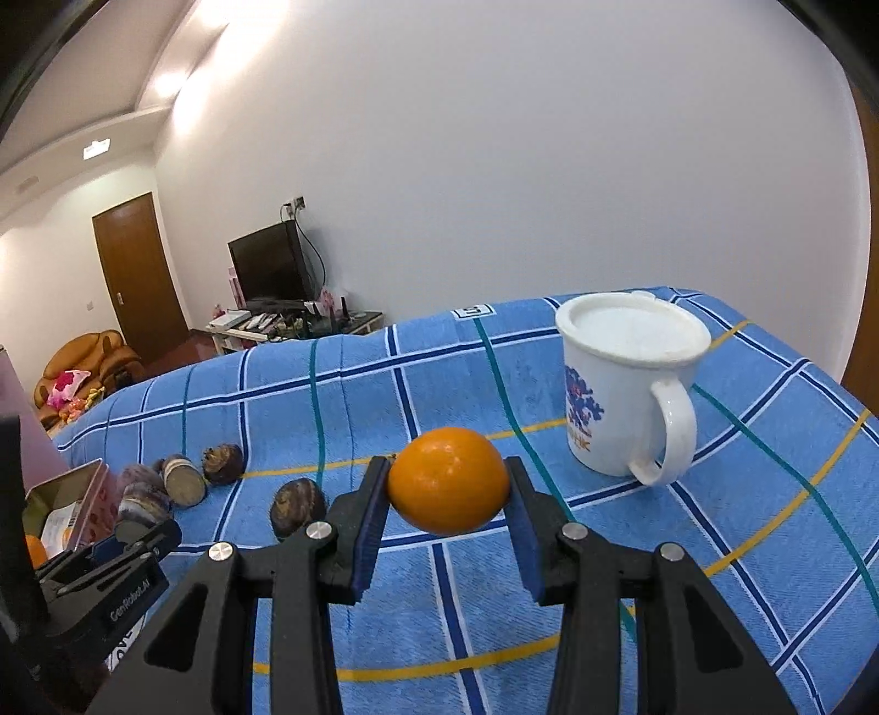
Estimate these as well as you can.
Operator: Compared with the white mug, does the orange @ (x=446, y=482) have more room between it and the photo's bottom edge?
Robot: no
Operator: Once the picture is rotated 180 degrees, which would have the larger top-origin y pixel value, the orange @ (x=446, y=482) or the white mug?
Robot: the white mug
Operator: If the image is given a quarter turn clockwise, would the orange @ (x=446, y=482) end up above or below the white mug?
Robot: above
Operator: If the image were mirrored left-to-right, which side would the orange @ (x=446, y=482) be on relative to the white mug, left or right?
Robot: right
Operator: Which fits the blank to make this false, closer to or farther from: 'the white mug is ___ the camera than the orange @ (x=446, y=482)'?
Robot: closer to
